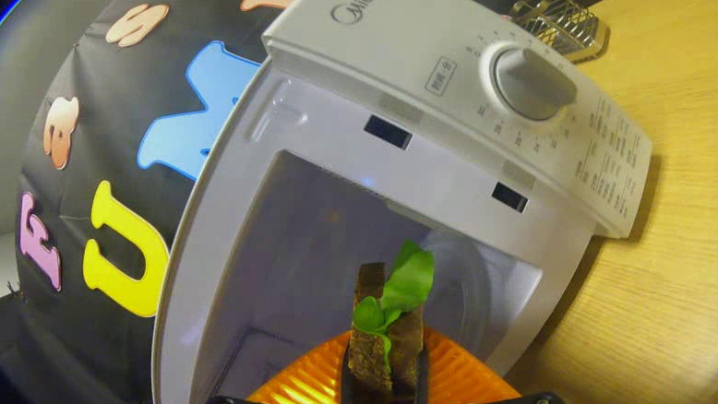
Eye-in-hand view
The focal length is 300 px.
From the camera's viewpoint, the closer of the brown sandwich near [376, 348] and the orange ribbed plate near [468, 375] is the orange ribbed plate.
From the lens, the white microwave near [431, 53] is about 4.3 inches away.
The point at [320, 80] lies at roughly 5.1 inches from the camera.
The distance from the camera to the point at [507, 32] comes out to 4.3 inches.
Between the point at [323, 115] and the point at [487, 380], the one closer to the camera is the point at [487, 380].
